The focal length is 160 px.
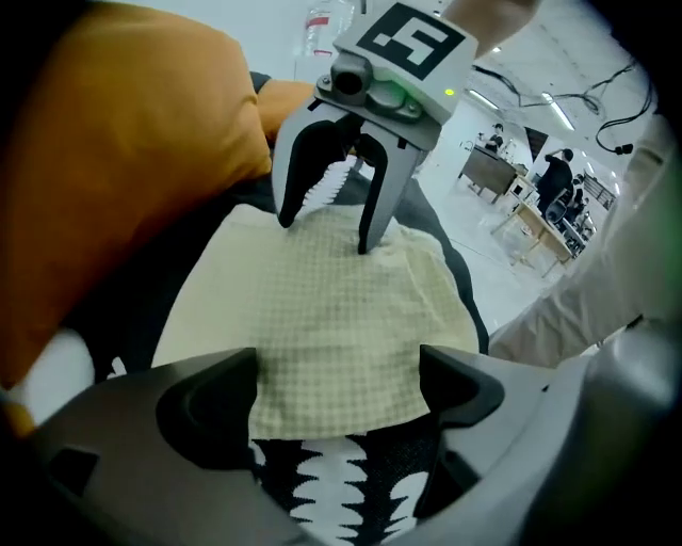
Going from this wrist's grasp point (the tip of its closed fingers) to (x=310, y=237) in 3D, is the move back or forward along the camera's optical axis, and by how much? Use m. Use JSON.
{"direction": "forward", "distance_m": 0.056}

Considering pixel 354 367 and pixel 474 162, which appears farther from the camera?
pixel 474 162

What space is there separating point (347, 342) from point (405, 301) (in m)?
0.07

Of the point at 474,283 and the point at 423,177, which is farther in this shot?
the point at 423,177

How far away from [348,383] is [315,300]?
0.07 m

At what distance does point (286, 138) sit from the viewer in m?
0.12

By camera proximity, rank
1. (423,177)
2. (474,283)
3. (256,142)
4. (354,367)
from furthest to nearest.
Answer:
(423,177)
(474,283)
(256,142)
(354,367)

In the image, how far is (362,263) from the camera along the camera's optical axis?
0.16m

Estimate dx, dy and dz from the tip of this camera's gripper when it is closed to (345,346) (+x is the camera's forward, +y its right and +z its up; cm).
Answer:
(-0.1, -0.3, -0.1)

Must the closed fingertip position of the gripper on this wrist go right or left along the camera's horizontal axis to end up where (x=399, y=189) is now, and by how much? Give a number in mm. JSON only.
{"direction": "right", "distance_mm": 40}

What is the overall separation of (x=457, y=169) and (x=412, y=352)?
4585 mm

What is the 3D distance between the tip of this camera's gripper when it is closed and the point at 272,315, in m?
0.06

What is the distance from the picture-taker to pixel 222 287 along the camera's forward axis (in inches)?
4.70

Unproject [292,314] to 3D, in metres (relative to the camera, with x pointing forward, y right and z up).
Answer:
(0.118, -0.036, -0.033)

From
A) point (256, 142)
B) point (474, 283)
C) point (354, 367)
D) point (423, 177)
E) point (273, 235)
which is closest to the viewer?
point (354, 367)

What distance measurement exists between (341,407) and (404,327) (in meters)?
0.08

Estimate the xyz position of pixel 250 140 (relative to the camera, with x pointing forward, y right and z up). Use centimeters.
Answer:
(20.9, -15.0, 22.3)

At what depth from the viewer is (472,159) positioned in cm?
217.6

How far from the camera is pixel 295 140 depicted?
116mm

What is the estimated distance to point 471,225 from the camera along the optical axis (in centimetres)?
135.8

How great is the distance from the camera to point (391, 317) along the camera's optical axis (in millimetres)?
129

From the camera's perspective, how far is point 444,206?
1.48 meters

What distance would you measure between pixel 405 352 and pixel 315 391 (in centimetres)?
7.2

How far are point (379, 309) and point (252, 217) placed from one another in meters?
0.17

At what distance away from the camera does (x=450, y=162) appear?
9.922ft

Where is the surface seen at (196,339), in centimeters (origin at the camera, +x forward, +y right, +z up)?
(10.9, -12.6, -6.1)

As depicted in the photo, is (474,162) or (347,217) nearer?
(347,217)
